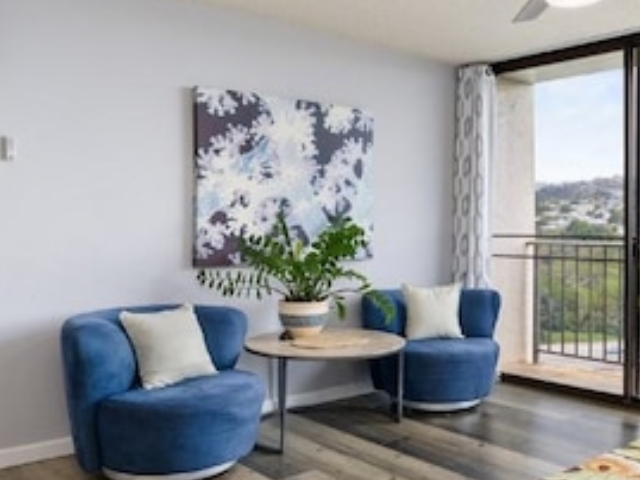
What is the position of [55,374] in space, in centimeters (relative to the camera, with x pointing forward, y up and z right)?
(367, -66, -127)

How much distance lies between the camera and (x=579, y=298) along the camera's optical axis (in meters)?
5.31

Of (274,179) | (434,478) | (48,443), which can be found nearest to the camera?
(434,478)

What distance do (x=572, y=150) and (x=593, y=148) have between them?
261 mm

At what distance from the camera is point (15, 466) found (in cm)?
353

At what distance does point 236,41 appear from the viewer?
4226 mm

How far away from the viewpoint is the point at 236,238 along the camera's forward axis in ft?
13.8

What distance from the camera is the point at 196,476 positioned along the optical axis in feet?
10.4

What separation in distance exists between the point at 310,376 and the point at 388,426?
76 cm

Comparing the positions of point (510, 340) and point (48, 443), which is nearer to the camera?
point (48, 443)

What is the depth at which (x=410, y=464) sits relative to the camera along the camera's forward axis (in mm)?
3313

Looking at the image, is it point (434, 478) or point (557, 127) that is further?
point (557, 127)

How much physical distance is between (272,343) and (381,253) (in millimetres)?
1443

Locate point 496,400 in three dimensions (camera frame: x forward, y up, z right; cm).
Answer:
(450, -108, 120)

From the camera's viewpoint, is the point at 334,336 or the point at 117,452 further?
the point at 334,336

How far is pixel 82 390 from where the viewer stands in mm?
3187

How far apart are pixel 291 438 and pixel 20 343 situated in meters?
1.41

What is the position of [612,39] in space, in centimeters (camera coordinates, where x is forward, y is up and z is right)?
(435, 136, 197)

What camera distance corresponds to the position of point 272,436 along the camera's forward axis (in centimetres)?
386

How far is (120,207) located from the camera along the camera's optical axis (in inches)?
152

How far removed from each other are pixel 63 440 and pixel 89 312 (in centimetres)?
65

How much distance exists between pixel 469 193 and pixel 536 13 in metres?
2.29

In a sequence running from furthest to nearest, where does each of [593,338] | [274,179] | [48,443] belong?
1. [593,338]
2. [274,179]
3. [48,443]
